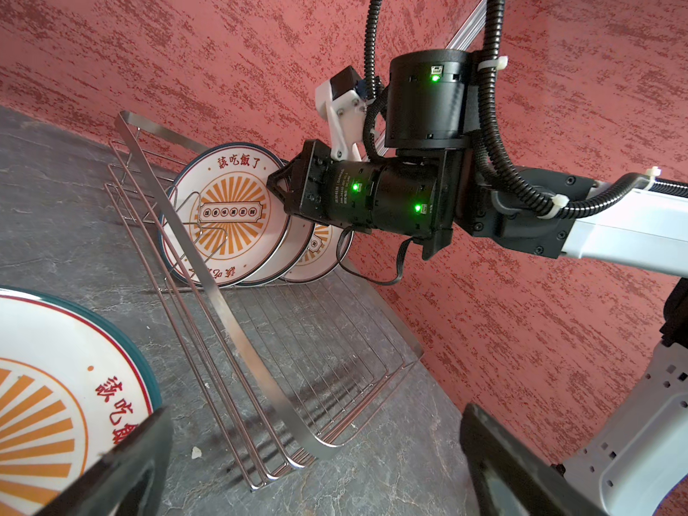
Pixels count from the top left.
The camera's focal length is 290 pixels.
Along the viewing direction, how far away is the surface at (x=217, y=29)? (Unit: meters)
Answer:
I'd estimate 0.457 metres.
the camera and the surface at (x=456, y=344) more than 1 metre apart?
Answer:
no
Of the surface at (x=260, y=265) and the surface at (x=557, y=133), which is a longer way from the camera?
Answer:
Farther: the surface at (x=557, y=133)
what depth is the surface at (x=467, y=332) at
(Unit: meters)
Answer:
Maybe 0.764 metres.
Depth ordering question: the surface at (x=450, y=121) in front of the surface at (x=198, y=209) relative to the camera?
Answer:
yes
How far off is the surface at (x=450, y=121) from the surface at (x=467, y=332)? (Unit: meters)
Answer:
~0.658 metres
